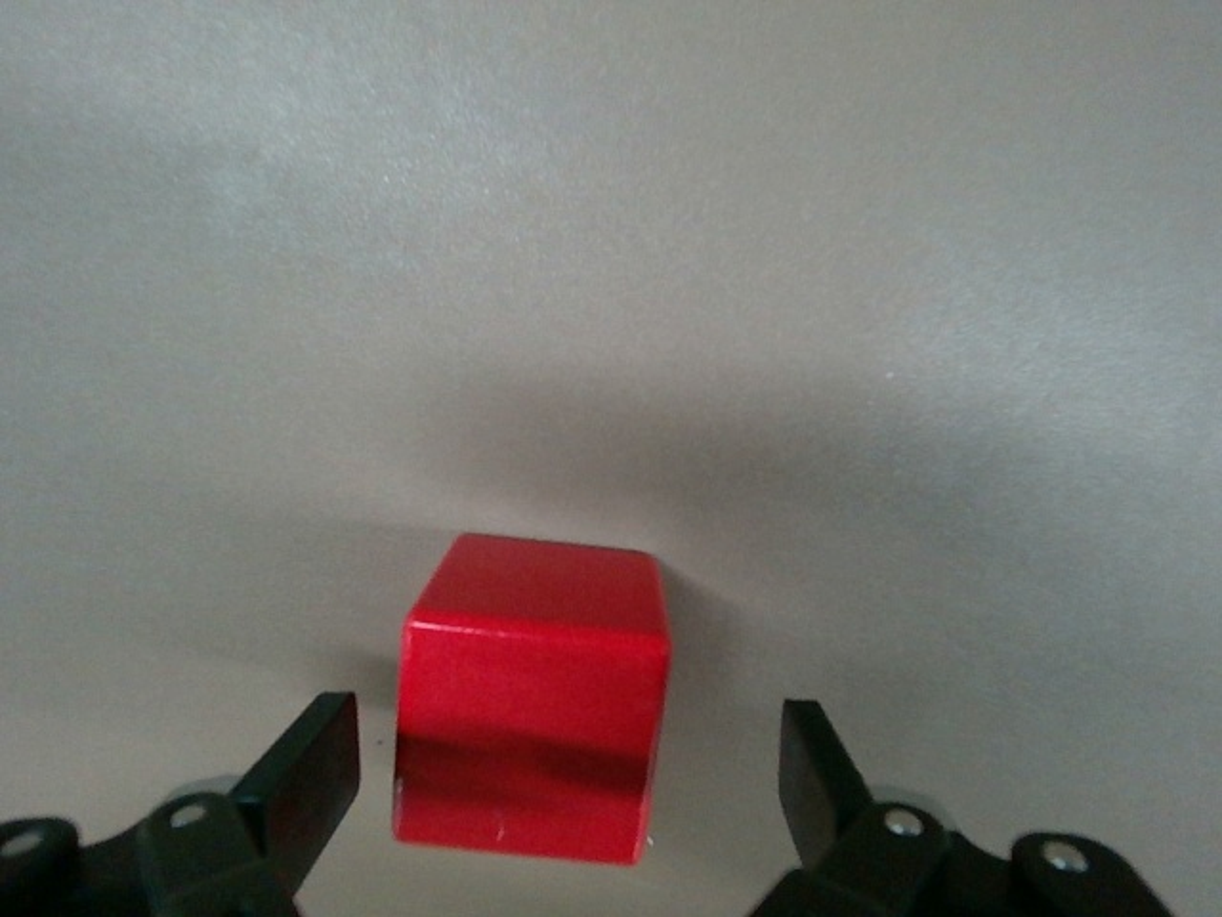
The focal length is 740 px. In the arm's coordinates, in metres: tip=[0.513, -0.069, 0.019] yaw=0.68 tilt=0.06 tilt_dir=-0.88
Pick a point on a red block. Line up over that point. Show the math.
Red block: pixel (537, 698)
Spot straight below the gripper: (570, 746)
Offset right in the picture ≈ -0.003 m
Offset up in the picture ≈ 0.027 m
Picture right, in the arm's axes = (cos(yaw), sin(yaw)) = (cos(0.68), sin(0.68)) = (0.778, 0.629)
Picture up, in the arm's axes = (-sin(yaw), cos(yaw)) = (-0.629, 0.778)
Move = offset right × picture right + offset up × picture up = -0.003 × (0.778, 0.629) + 0.027 × (-0.629, 0.778) = (-0.019, 0.019) m
Goal = tip + move = (0.513, -0.069) + (-0.019, 0.019) = (0.494, -0.050) m
Length of the move = √((-0.019)² + 0.019²) = 0.027 m
Already lined up (within 0.02 m)? 0.027 ≥ 0.02, so no
